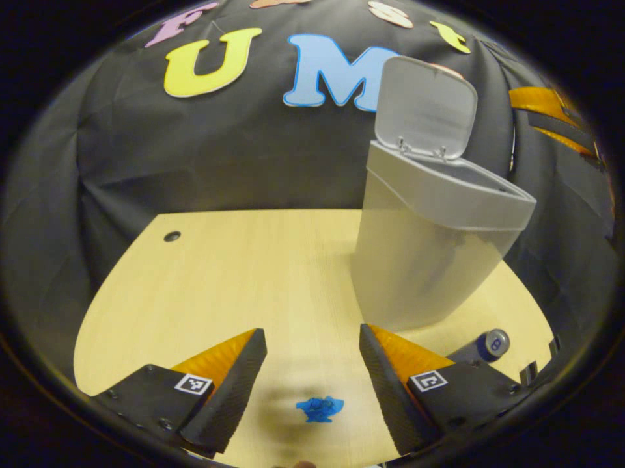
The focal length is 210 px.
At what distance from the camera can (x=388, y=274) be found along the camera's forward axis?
0.816ft

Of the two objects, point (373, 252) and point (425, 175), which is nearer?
point (425, 175)

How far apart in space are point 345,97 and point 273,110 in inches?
8.44

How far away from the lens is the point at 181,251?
44.5cm

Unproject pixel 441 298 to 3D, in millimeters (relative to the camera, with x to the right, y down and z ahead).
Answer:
(183, 103, 241)

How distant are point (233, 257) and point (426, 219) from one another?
402 mm

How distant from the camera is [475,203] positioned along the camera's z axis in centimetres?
14.5

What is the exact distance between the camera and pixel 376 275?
28.6cm

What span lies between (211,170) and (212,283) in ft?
1.360

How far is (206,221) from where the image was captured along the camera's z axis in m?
0.574

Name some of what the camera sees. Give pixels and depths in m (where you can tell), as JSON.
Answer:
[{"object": "pop can", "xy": [487, 344]}, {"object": "small blue crumpled paper", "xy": [319, 409]}, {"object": "grey garbage bin", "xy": [424, 249], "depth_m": 0.191}, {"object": "pale wooden desktop", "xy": [219, 273], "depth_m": 0.397}]

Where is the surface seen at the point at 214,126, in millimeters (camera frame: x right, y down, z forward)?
(-293, -373, 500)

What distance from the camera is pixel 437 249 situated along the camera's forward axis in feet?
0.596

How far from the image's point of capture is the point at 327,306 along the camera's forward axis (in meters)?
0.345

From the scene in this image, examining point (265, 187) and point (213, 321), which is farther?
point (265, 187)

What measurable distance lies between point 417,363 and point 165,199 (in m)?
0.816

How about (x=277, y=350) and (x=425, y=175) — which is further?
(x=277, y=350)

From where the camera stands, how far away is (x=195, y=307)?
12.39 inches
